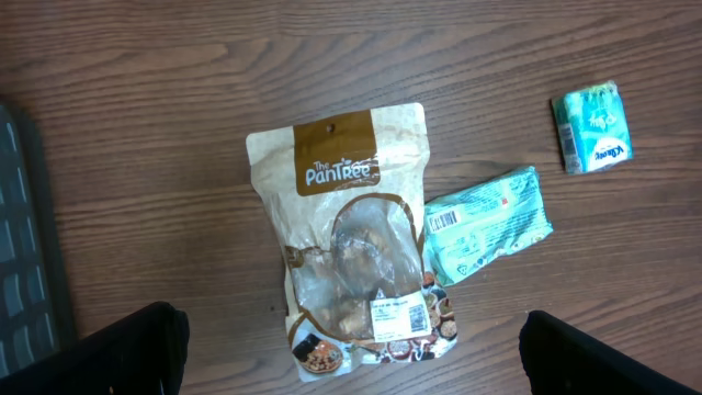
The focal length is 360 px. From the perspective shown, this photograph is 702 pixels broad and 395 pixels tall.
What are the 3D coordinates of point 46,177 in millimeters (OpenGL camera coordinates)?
(-257, 18, -296)

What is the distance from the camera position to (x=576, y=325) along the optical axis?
1.194 feet

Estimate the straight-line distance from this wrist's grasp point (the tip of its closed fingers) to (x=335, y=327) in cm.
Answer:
22.6

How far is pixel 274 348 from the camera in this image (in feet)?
1.086

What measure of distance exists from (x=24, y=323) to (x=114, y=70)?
8.00 inches

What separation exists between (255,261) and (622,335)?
0.385 metres

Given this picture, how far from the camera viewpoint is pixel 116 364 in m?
0.072

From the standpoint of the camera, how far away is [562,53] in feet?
1.118

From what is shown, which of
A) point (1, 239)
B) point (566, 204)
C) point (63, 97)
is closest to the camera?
point (1, 239)

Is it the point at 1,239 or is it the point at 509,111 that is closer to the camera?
the point at 1,239

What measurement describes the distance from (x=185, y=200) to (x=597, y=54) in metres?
0.413

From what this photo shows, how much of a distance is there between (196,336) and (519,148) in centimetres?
35.0

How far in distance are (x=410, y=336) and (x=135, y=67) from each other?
32.8 centimetres

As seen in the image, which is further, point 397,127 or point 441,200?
point 441,200

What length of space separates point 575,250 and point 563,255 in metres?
0.014

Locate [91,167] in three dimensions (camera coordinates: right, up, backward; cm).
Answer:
(-22.4, 2.7, -30.2)

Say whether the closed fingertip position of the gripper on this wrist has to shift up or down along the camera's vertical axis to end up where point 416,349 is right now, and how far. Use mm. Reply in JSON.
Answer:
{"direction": "down", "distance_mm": 98}

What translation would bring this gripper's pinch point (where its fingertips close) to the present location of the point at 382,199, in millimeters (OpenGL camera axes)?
(26, 33, -207)

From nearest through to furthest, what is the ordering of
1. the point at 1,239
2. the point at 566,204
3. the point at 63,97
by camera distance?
the point at 1,239 → the point at 63,97 → the point at 566,204

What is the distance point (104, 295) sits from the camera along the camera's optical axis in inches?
12.24

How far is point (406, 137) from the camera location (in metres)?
0.297

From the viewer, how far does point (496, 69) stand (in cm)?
33.5

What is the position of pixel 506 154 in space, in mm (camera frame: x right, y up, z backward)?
(148, 43, -342)

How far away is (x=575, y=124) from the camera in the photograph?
0.322 metres

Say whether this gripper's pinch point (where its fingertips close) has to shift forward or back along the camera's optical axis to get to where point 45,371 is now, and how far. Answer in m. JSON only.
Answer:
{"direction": "back", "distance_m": 0.036}

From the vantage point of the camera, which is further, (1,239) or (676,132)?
(676,132)

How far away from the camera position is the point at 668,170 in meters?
0.362
